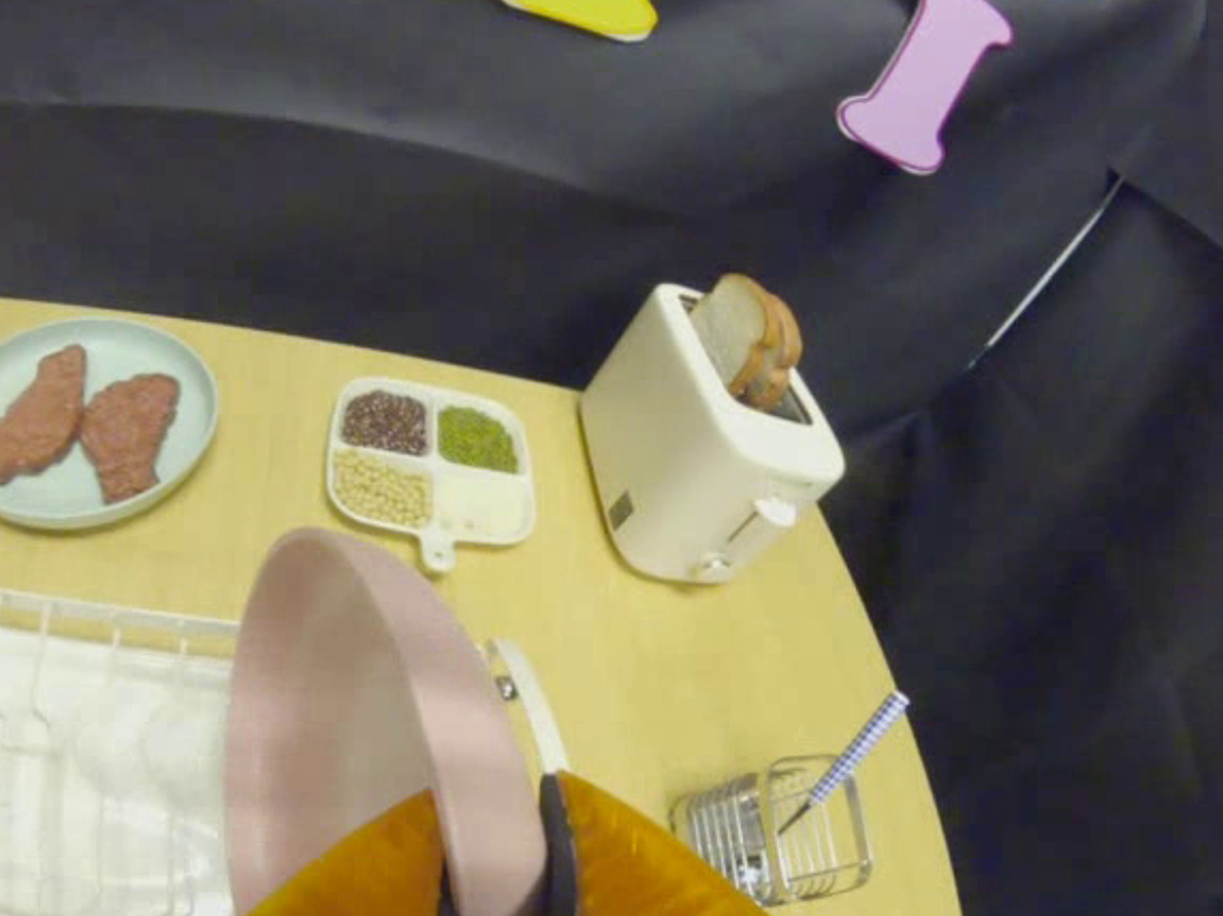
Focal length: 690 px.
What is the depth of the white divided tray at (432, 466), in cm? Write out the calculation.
True span ~ 16.5 cm
Opposite edges: (325, 463), (532, 491)
Span in pixels = sqrt((532 - 325)**2 + (491 - 463)**2) = 209 px
Distance = focal length * true span / span in pixels = 690 * 16.5 / 209 = 54.5 cm
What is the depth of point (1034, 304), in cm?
73.5
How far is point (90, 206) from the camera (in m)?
0.485
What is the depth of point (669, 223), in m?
0.629
